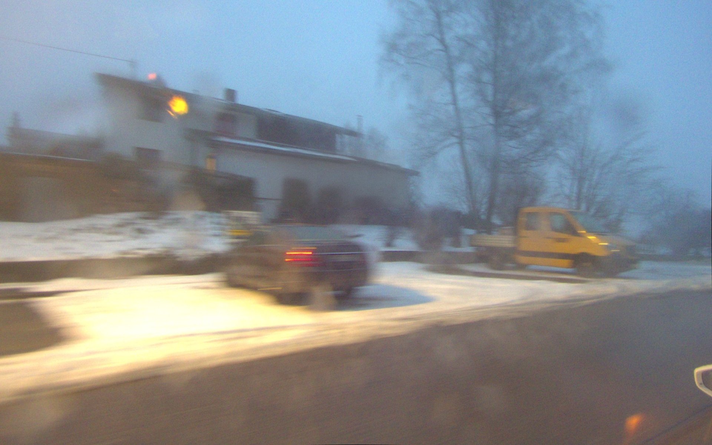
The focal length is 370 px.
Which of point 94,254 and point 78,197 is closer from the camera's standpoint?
point 94,254

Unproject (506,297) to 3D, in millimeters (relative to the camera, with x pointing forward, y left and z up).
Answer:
(7248, -2939, -1377)

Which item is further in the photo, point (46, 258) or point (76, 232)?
point (76, 232)

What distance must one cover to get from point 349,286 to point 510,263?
10.8 metres

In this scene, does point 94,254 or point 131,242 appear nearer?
point 94,254

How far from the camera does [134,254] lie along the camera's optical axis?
32.1 feet

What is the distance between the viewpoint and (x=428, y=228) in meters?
15.1

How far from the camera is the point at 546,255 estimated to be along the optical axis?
12.4 m

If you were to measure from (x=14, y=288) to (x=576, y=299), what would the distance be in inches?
471

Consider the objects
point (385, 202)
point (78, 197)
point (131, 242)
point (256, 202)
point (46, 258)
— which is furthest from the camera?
point (385, 202)

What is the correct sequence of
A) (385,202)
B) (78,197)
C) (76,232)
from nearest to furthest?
(76,232) < (78,197) < (385,202)

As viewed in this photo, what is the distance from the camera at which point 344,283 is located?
20.7 ft

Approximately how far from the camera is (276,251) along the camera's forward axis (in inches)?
243

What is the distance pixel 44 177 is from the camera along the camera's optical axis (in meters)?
11.5

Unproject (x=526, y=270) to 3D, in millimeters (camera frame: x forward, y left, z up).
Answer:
(13050, -5990, -1549)

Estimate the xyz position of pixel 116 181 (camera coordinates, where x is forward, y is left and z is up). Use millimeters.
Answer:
(12665, 8397, 1454)

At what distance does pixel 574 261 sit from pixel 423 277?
5252 millimetres

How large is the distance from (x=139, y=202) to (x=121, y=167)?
1278 mm

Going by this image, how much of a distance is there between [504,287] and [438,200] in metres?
7.20

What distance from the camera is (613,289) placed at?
8.50 m

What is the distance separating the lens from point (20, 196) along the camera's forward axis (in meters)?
11.3

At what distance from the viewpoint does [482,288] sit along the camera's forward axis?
8.24 metres

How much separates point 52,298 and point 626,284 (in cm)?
1303
